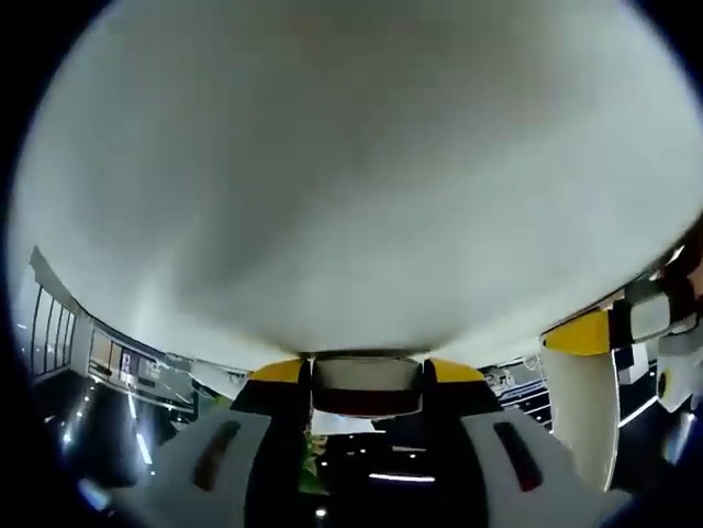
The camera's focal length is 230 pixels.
1. Would you say the point at (409, 381) or the point at (466, 108) is farther from the camera?
point at (409, 381)
2. Between the point at (324, 430) and the point at (415, 367), how far is it? (in inches) Number only.
15.8
3. Which one is farther, camera-wise: the point at (282, 384) or the point at (469, 111)?
point at (282, 384)
4. Let me know the depth of the point at (415, 367). (in inches) Number only.
3.8
5. farther from camera: the point at (242, 119) or the point at (324, 430)?
point at (324, 430)
6. Quick check: how far is the point at (282, 384) from the point at (409, 381)? (in inches) Number only.
2.2
7. The point at (242, 119) is how far from the point at (469, 111)? (in inches) Number only.
1.0
